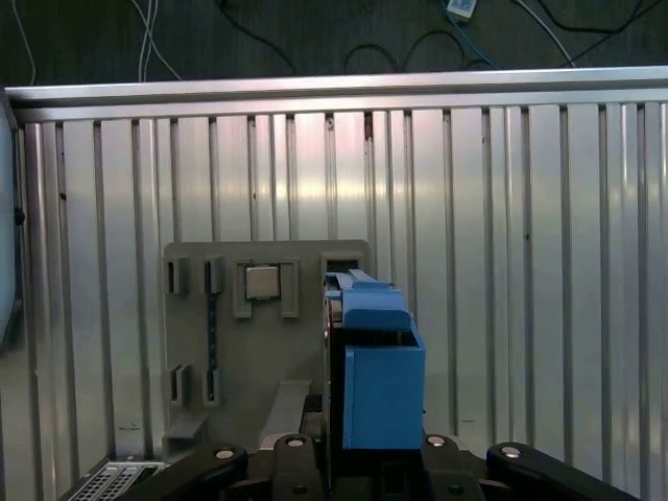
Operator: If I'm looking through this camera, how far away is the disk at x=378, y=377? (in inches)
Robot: approximately 4.1 inches
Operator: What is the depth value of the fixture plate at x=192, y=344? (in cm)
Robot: approximately 41.8 centimeters
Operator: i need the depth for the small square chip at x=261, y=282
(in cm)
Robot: approximately 40.8 centimeters
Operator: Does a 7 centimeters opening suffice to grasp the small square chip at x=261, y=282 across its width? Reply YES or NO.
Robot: YES
